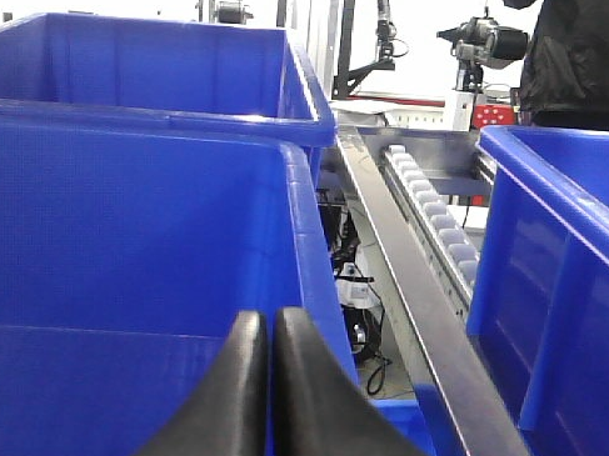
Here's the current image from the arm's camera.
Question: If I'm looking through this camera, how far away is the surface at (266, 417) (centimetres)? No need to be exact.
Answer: around 10 centimeters

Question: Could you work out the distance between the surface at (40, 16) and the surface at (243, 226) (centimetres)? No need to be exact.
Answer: around 55 centimeters

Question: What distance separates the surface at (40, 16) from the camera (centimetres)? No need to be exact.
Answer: around 78 centimeters

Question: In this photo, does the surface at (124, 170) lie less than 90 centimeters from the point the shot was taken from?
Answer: yep

